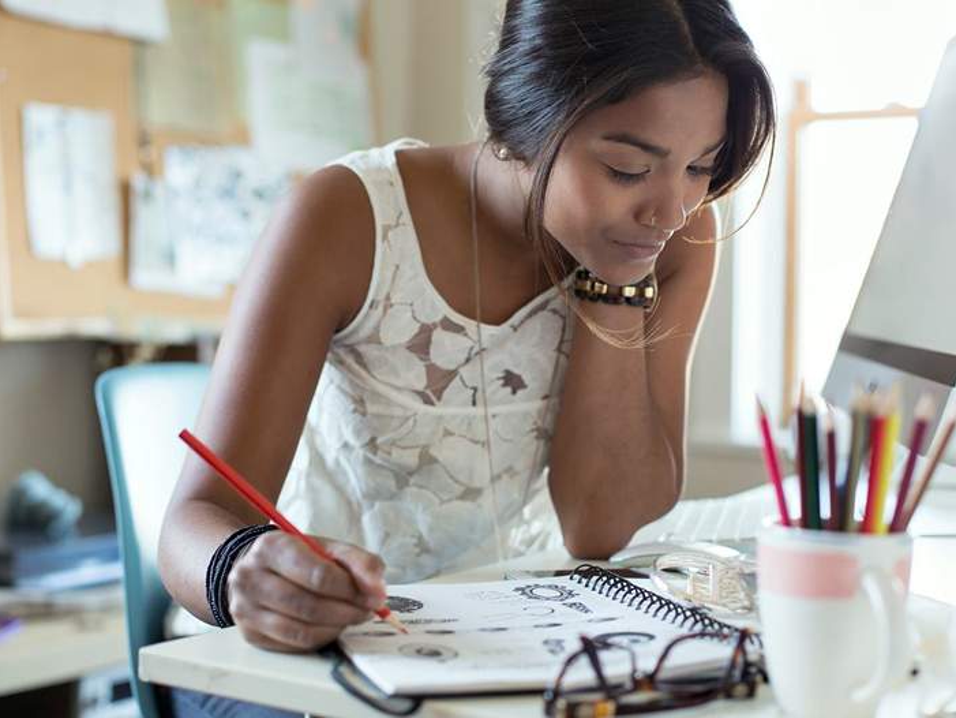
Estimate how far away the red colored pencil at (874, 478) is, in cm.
55.5
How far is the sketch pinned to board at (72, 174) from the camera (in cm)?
212.9
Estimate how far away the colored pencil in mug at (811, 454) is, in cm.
57.2
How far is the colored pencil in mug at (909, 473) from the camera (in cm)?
56.4
